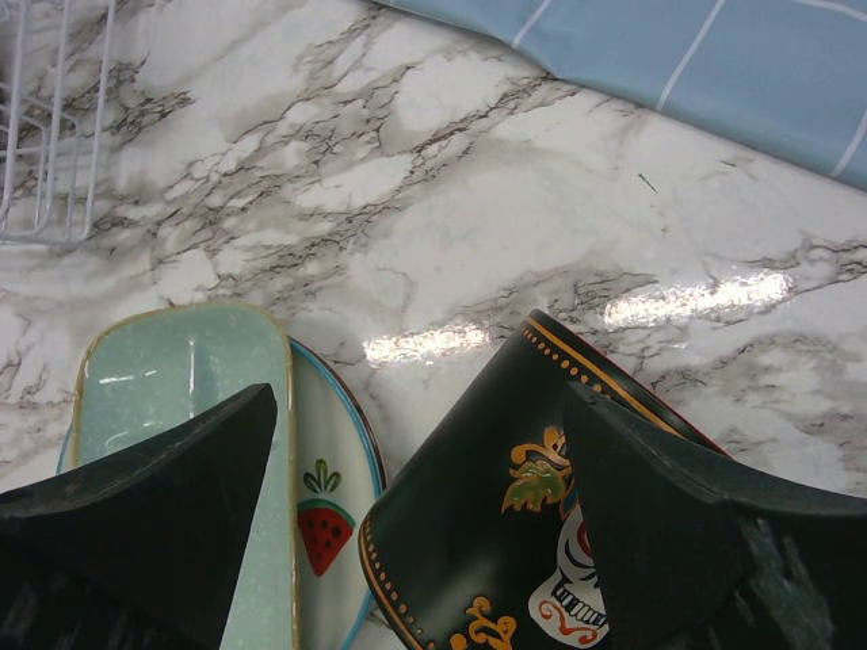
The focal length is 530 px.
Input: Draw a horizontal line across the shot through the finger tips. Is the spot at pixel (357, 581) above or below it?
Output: Below.
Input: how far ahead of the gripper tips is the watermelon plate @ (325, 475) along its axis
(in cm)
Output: Approx. 3.7 centimetres.
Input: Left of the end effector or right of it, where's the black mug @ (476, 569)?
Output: Right.
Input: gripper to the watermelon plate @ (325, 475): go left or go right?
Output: Left.
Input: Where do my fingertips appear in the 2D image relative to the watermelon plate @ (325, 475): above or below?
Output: Above.
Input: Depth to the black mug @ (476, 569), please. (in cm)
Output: Approx. 16.5 centimetres.
